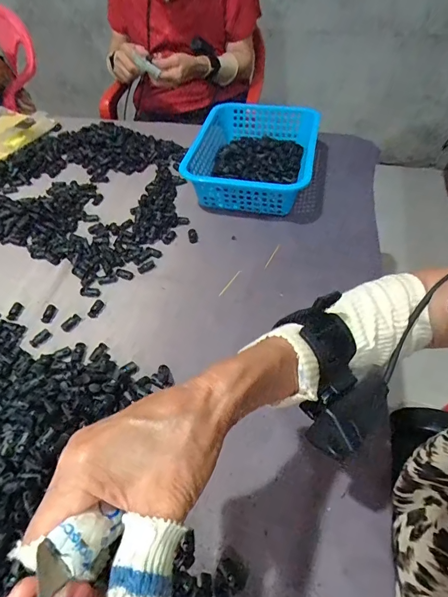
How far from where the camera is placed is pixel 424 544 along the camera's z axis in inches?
11.30

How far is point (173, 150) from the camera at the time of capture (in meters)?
0.823

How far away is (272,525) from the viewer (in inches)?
14.39

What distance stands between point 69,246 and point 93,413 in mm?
322

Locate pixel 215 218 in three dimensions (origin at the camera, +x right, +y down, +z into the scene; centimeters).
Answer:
(-1.5, -14.3, 67.7)

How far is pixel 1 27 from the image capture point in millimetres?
1234

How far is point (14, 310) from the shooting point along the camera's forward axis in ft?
1.778

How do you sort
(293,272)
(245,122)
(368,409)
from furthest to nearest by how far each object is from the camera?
(245,122) > (293,272) > (368,409)

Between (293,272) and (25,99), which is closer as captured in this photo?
(293,272)

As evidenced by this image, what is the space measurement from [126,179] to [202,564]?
2.190ft

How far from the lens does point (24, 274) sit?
0.600 meters

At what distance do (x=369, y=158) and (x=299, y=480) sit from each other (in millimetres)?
677

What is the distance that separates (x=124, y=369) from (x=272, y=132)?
0.622m

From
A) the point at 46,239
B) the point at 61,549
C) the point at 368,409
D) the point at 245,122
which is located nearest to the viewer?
the point at 61,549

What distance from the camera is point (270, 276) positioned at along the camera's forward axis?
576 millimetres

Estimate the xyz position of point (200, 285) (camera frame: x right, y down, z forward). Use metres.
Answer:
(-0.035, -0.020, 0.572)

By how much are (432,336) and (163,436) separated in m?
0.231

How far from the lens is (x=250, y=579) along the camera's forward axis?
0.336m

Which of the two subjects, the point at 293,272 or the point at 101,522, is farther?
the point at 293,272

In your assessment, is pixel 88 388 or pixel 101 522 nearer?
pixel 101 522

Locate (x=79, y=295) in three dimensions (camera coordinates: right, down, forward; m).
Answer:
(-0.214, -0.004, 0.562)

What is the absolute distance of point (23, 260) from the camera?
61.9 cm
